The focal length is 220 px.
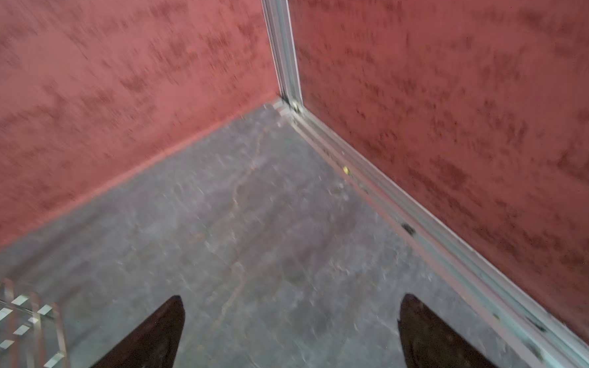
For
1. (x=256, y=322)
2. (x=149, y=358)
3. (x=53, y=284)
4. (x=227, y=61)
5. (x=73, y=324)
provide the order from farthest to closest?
(x=227, y=61)
(x=53, y=284)
(x=73, y=324)
(x=256, y=322)
(x=149, y=358)

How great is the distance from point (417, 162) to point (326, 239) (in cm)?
14.9

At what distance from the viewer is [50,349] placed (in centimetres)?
24.1

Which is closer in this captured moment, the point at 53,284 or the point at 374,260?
the point at 374,260

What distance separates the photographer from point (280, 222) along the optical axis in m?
0.29

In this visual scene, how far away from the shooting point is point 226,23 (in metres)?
0.35

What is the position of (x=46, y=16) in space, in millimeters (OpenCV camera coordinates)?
(-286, -181, 248)

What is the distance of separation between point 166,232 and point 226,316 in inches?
5.68

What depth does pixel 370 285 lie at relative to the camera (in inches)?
9.05

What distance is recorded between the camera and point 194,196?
33.4 cm

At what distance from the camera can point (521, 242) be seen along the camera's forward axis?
0.735ft

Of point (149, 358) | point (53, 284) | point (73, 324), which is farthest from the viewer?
point (53, 284)

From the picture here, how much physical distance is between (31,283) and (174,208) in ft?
0.67

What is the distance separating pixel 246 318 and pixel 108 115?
34.9 cm

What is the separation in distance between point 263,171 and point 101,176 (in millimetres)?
297

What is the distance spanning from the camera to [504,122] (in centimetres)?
18.7

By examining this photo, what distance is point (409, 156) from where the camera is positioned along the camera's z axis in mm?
295

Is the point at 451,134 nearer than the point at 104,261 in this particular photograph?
Yes

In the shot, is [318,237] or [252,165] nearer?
[318,237]

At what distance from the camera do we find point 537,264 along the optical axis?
0.725 feet

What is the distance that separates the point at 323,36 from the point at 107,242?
1.370 feet

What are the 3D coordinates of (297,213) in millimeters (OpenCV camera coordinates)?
(4, 36, 290)

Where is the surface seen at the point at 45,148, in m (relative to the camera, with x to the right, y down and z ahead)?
(-0.369, -0.049, 0.318)
